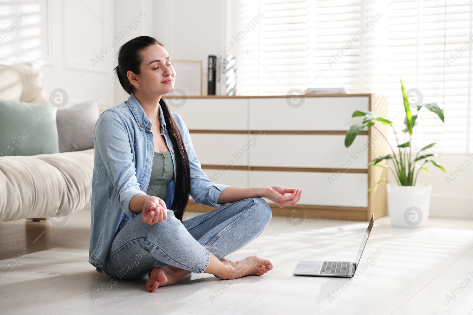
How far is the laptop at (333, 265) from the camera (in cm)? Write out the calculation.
Opposite edges: (293, 274), (373, 222)
Physical span ≈ 35.1 cm
Span in pixels = sqrt((373 - 293)^2 + (274 - 222)^2) = 95 px
Focal length ≈ 480 px
Depth = focal length * physical span / span in pixels = 480 * 35.1 / 95 = 177.3 cm
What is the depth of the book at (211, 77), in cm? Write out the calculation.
Opposite edges: (212, 55), (211, 95)
Physical span ≈ 28.9 cm
Span in pixels = sqrt((212 - 211)^2 + (95 - 55)^2) = 40 px
Depth = focal length * physical span / span in pixels = 480 * 28.9 / 40 = 346.8 cm
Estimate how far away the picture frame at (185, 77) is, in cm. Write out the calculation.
Opposite edges: (187, 60), (187, 95)
Physical span ≈ 27.6 cm
Span in pixels = 95 - 60 = 35 px
Depth = focal length * physical span / span in pixels = 480 * 27.6 / 35 = 378.5 cm
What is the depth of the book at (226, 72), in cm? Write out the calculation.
Opposite edges: (227, 54), (226, 95)
Physical span ≈ 29.6 cm
Span in pixels = sqrt((227 - 226)^2 + (95 - 54)^2) = 41 px
Depth = focal length * physical span / span in pixels = 480 * 29.6 / 41 = 346.5 cm
